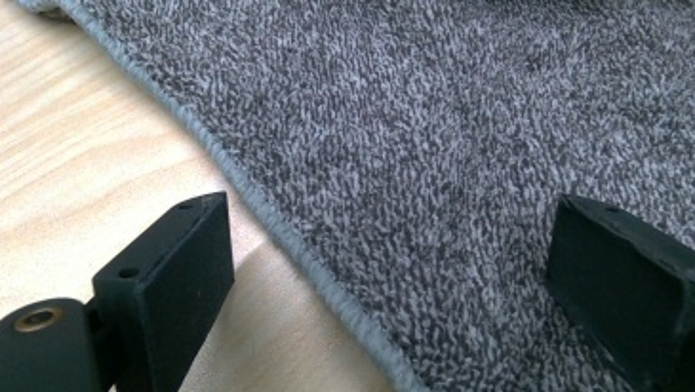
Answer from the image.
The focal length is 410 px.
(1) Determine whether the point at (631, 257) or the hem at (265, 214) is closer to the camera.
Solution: point at (631, 257)
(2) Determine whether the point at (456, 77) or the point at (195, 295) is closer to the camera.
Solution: point at (195, 295)
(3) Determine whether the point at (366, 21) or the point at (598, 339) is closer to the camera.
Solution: point at (598, 339)
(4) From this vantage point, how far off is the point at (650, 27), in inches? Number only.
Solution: 5.7
